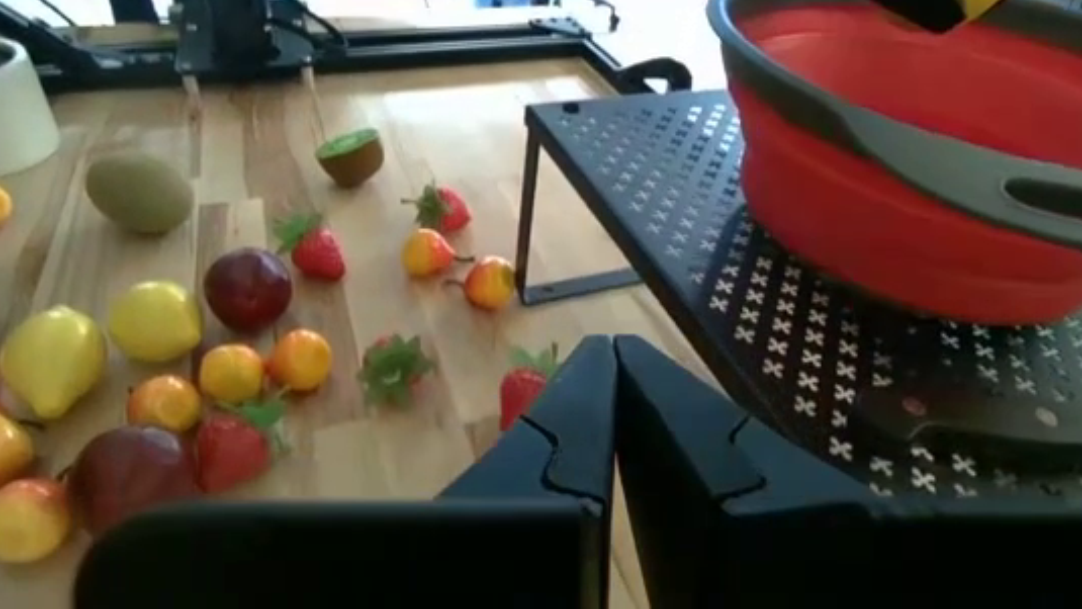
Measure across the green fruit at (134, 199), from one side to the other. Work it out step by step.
Real span ≈ 5.0 cm
Edges: (122, 225), (155, 158)
Apparent span = √((155 - 122)² + (225 - 158)²) = 75 px
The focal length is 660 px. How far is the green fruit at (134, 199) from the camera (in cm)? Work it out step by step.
Depth = focal length · real span / apparent span = 660 · 5.0 / 75 = 44.0 cm
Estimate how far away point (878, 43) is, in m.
0.315
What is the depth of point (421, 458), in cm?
32.6
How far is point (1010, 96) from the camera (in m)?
0.300
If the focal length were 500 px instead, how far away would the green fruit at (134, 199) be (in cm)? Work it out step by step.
Depth = focal length · real span / apparent span = 500 · 5.0 / 75 = 33.3 cm
